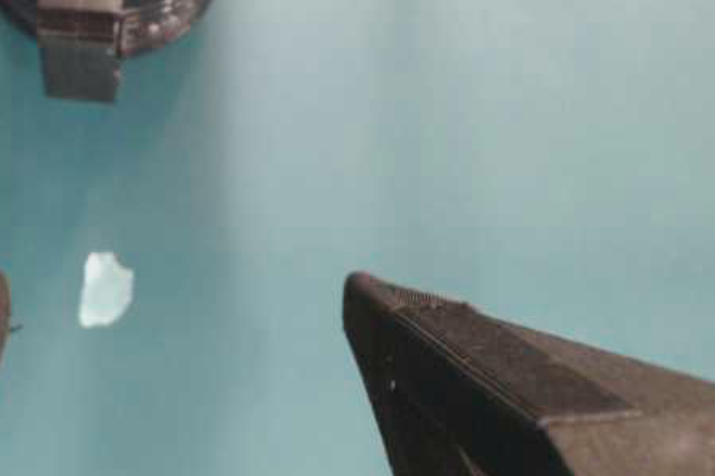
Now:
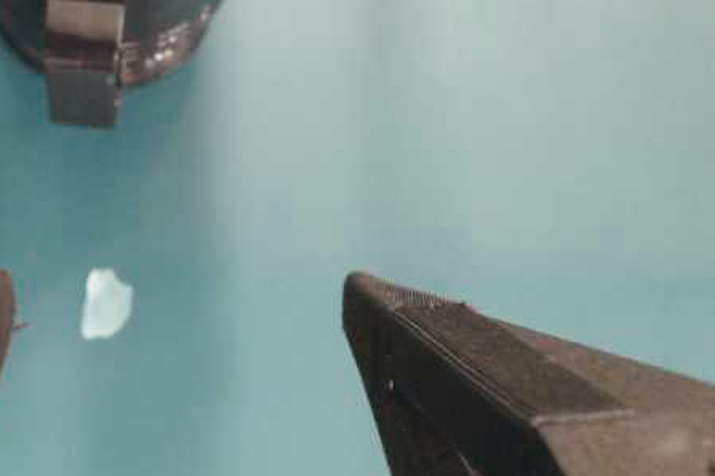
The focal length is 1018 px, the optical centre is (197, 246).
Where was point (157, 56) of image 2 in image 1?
[161, 22]
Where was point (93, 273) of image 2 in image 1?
[92, 258]
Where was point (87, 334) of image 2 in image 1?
[85, 321]
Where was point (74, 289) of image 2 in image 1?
[72, 274]
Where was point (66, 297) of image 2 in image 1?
[63, 282]
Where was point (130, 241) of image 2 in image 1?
[131, 222]
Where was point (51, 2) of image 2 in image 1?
out of view
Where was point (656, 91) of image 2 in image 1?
[692, 62]
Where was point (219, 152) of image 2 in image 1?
[227, 126]
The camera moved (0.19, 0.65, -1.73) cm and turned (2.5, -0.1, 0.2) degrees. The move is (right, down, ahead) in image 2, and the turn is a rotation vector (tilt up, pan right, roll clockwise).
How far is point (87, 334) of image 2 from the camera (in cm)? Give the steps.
Same point in image 1: (85, 321)
Lens distortion: small
Without the rotation = (85, 321) rotated by (-2.5, 0.1, -0.2) degrees = (87, 366)
Parallax in y = 366 − 334 = 32 px
Pixels from centre = 366 − 246 = 120 px
Depth = (focal length × move down − pixels from centre × move ahead) / parallax = (1018 × 0.65 − 120 × (-1.73)) / 32 = (661.7 − (-207.6)) / 32 = 869.3 / 32 = 27.2 cm
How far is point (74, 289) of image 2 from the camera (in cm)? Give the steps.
Same point in image 1: (72, 274)
Lens distortion: small
Without the rotation = (72, 274) rotated by (-2.5, 0.1, -0.2) degrees = (74, 319)
Parallax in y = 319 − 289 = 30 px
Pixels from centre = 319 − 246 = 73 px
Depth = (focal length × move down − pixels from centre × move ahead) / parallax = (1018 × 0.65 − 73 × (-1.73)) / 30 = (661.7 − (-126.29)) / 30 = 787.99 / 30 = 26.3 cm
